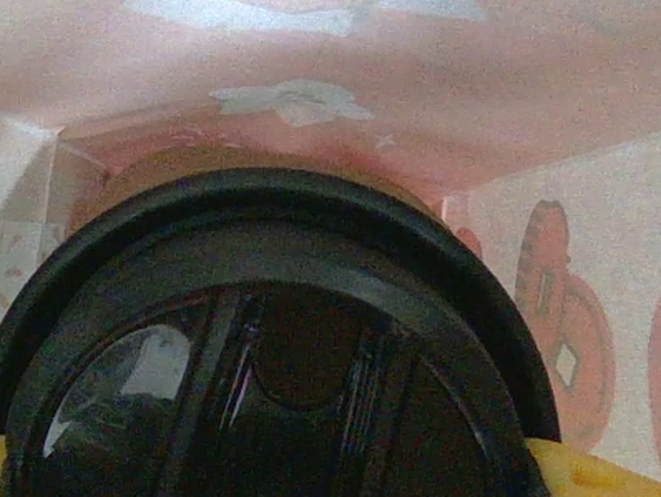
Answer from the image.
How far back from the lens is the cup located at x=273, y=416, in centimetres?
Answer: It's roughly 8 centimetres from the lens.
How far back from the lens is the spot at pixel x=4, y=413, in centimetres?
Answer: It's roughly 9 centimetres from the lens.
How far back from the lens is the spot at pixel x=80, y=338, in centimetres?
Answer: It's roughly 8 centimetres from the lens.
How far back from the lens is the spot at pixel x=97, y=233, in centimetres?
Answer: It's roughly 9 centimetres from the lens.
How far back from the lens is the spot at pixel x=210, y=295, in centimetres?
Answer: It's roughly 8 centimetres from the lens.
